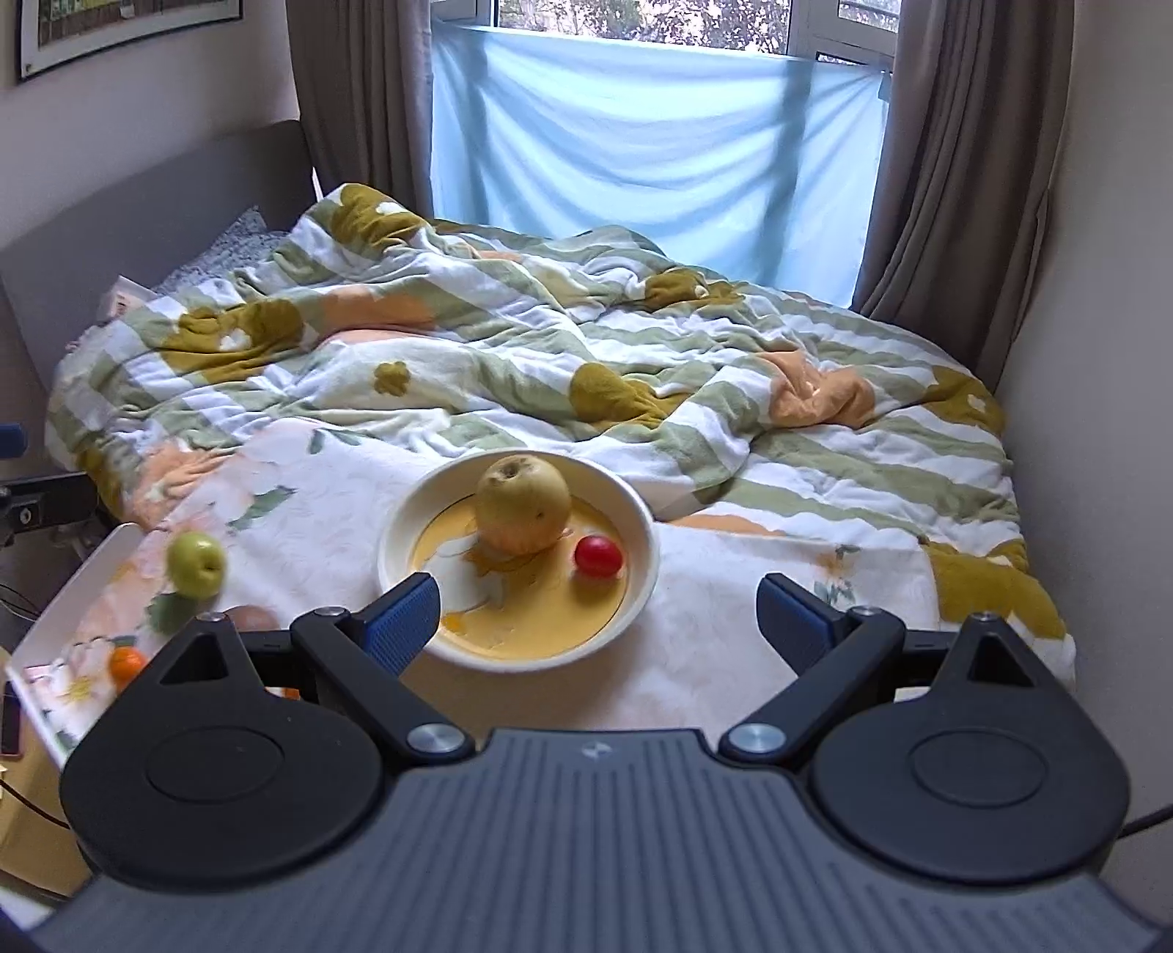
**Question:** Would pushing the small red tomato at column 598, row 556 to the left, as seen from the camera, move it toward the brown kiwi?
**Answer:** yes

**Question:** If you edit the photo so the small red tomato at column 598, row 556 and the green apple trade places, would the small red tomato at column 598, row 556 then be on the right or left of the green apple?
**Answer:** left

